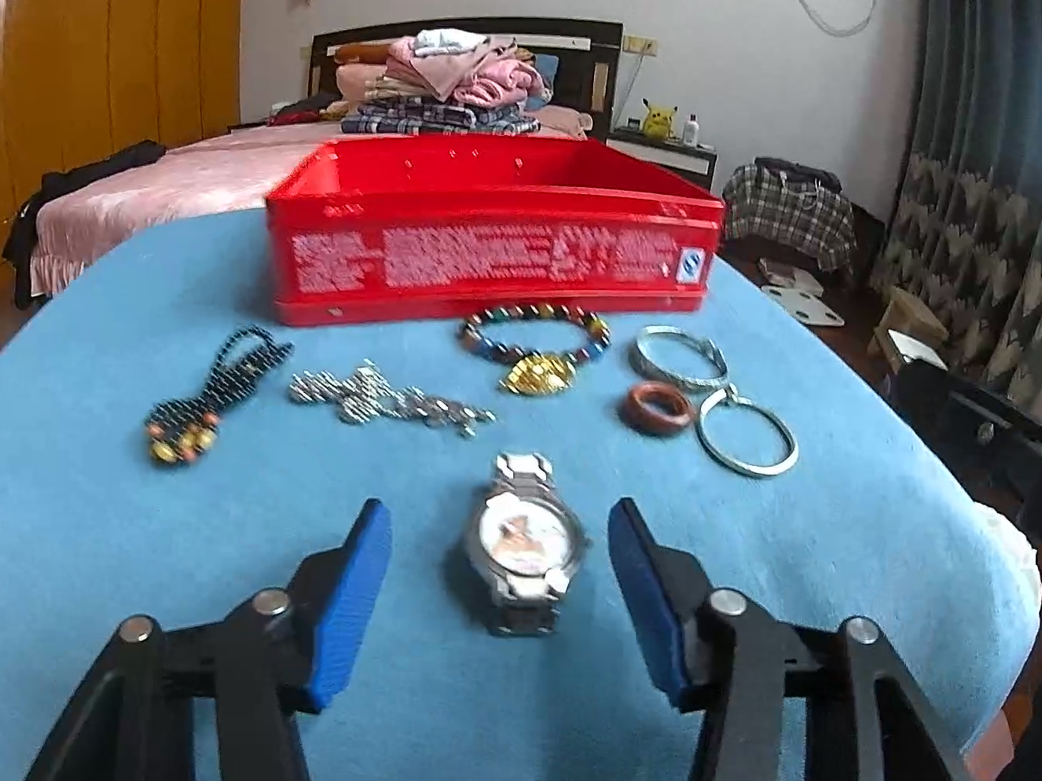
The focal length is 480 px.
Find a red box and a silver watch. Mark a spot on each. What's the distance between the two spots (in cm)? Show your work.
Red box: at (381, 226), depth ≈ 20.5 cm
Silver watch: at (526, 542), depth ≈ 11.6 cm
Gap across the image ≈ 12.8 cm
Depth gap = 20.5 - 11.6 = 8.9 cm
Distance = √(gap across the image² + depth gap²) = √(12.8² + 8.9²) = 15.6 cm
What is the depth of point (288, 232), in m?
0.197
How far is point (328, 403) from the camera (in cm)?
18.2
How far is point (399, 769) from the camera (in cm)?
8.0
